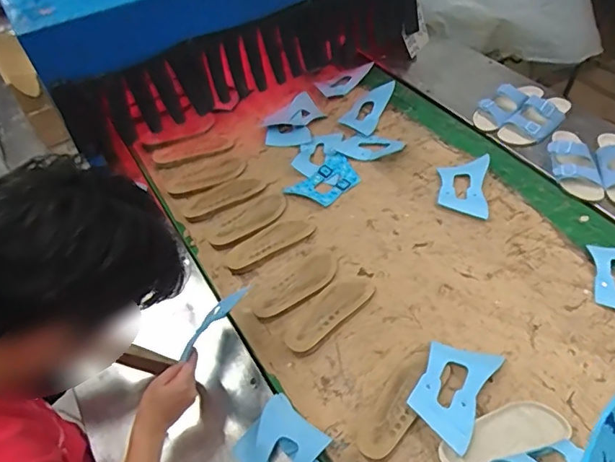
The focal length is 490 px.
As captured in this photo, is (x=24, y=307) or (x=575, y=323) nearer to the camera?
(x=24, y=307)

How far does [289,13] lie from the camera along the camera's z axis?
4.228ft

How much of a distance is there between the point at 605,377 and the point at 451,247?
1.230 feet

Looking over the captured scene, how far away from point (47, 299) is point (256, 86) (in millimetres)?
1024

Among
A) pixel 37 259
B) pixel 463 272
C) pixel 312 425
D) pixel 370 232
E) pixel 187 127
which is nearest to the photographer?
pixel 37 259

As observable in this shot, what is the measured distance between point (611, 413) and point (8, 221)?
0.524 meters

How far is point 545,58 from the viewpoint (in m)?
1.858

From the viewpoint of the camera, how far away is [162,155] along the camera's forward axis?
1.371 m

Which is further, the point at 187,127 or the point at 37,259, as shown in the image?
the point at 187,127

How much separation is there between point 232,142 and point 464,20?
973mm

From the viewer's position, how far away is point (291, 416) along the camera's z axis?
0.821 meters

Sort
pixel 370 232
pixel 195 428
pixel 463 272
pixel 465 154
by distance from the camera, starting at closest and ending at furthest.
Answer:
pixel 195 428 → pixel 463 272 → pixel 370 232 → pixel 465 154

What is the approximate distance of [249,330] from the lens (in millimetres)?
967

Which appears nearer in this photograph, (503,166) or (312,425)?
(312,425)

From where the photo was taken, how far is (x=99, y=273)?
519 millimetres

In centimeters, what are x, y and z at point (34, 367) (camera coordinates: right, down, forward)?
(-31.9, 16.1, 61.0)

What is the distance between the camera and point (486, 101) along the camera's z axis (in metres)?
1.331

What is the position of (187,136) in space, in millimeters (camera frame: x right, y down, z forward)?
(-329, -261, 1394)

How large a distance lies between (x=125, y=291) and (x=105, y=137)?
31.54 inches

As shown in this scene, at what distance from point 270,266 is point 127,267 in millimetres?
545

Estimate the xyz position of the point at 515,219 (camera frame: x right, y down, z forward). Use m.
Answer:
(0.463, -0.026, 1.067)

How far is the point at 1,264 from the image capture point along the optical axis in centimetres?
51.6

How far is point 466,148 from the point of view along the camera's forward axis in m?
1.248
